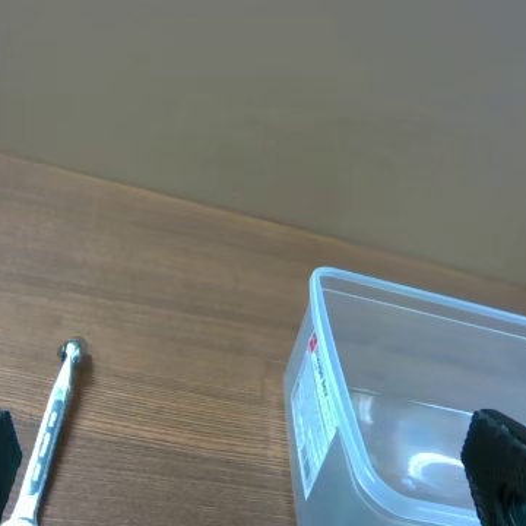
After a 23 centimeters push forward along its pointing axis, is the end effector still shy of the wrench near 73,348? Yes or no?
No.
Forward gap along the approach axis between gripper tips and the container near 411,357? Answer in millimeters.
232 millimeters.
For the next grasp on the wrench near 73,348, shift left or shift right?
Left.
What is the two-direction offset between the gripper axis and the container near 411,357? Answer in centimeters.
Right: 13.0 centimeters and down: 15.7 centimeters.
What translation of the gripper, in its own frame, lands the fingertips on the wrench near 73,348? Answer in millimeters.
Left: 114 millimeters, down: 115 millimeters and forward: 186 millimeters.
